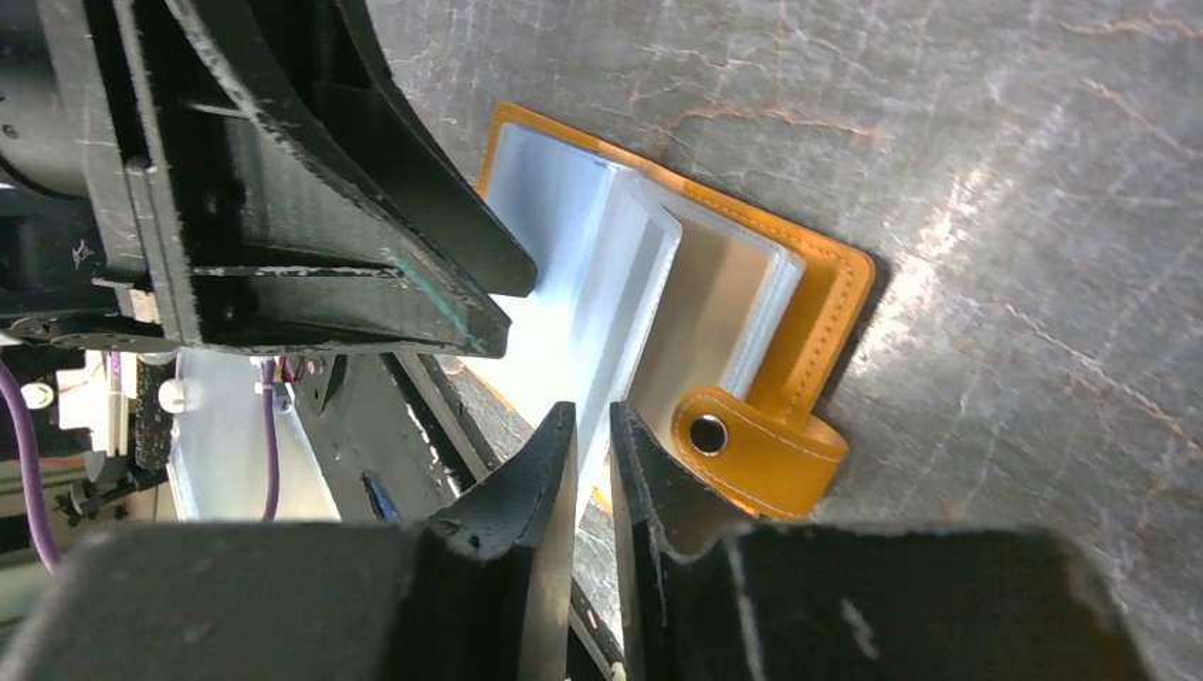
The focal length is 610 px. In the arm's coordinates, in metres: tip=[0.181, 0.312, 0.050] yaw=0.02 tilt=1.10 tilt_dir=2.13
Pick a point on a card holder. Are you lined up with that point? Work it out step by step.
Card holder: pixel (771, 471)
Spot straight below the gripper: (672, 403)
Offset right in the picture ≈ 0.036 m
Offset up in the picture ≈ -0.013 m
Picture right, in the arm's axes = (cos(yaw), sin(yaw)) = (cos(0.02), sin(0.02)) = (1.000, 0.020)
Picture up, in the arm's axes = (-sin(yaw), cos(yaw)) = (-0.020, 1.000)
Move = offset right × picture right + offset up × picture up = 0.036 × (1.000, 0.020) + (-0.013) × (-0.020, 1.000) = (0.036, -0.012) m
Target = tip + move = (0.181, 0.312) + (0.036, -0.012) = (0.217, 0.300) m
Length of the move = √(0.036² + (-0.012)²) = 0.038 m
Lined up (within 0.02 m)? 0.038 ≥ 0.02, so no
